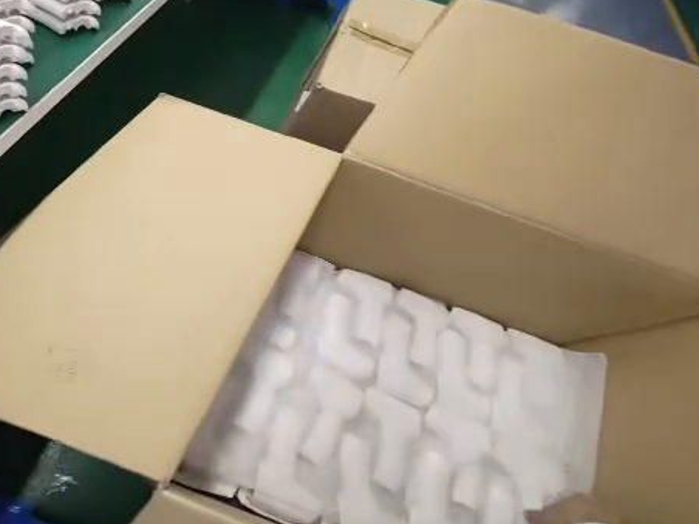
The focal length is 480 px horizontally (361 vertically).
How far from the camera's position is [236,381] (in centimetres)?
60.7

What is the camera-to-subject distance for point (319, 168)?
1.650 feet

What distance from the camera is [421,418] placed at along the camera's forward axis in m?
0.708

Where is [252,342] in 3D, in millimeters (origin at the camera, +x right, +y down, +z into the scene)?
(-128, 142, 632)

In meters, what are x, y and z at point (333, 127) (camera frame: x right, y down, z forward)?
(-0.022, -0.218, 0.598)

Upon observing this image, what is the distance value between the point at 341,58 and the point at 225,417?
62.6 cm

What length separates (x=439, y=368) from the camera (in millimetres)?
762

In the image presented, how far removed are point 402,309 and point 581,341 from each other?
0.883ft

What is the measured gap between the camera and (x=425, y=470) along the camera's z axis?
2.198 feet

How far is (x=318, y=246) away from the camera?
77.2 centimetres

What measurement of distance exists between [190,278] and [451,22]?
423mm

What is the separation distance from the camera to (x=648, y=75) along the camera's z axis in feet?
1.738

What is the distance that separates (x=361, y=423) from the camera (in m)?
0.664

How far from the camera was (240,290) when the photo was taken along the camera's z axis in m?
0.380

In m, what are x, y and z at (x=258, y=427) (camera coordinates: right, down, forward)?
(-0.113, 0.269, 0.595)
